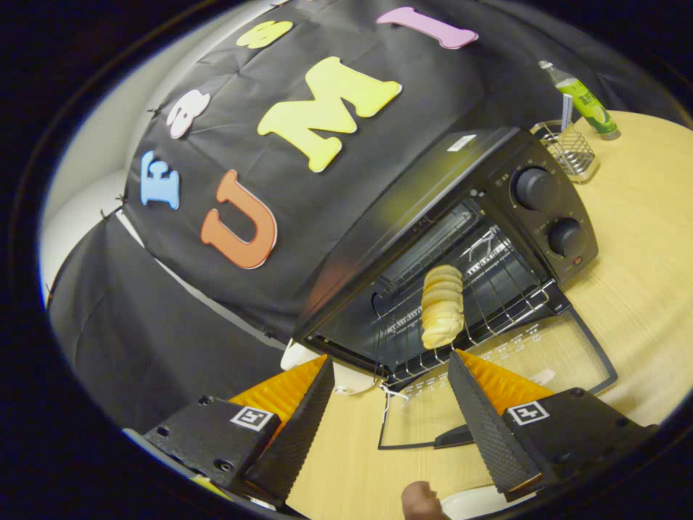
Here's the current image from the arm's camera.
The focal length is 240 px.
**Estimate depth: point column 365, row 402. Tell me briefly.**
In this image, the depth of point column 365, row 402 is roughly 348 mm.

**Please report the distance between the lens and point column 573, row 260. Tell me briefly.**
Looking through the camera, point column 573, row 260 is about 138 mm away.

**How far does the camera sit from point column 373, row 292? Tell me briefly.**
The distance between the lens and point column 373, row 292 is 392 mm.

